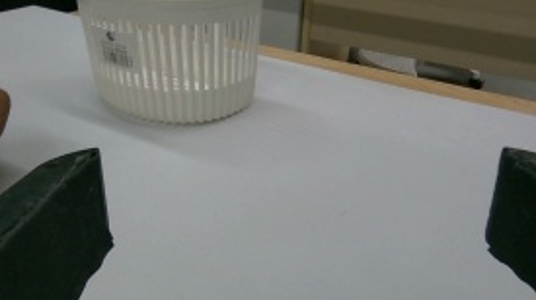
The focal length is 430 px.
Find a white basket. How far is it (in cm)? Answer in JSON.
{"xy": [170, 16], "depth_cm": 28.9}
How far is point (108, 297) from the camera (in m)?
0.193
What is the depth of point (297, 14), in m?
1.528
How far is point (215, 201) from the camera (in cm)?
25.7
